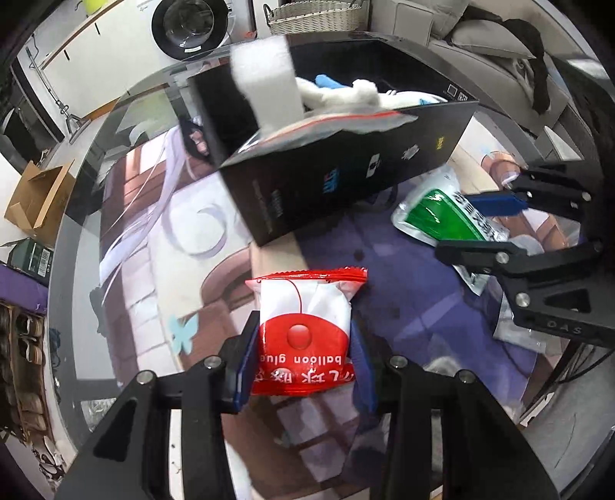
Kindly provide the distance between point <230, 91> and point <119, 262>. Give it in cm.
Approximately 16.0 cm.
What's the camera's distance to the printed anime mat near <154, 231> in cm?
Approximately 15.5 cm.
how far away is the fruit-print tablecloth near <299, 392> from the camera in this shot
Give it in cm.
Not in frame.
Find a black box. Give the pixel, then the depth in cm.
<346, 173>, 12.1 cm
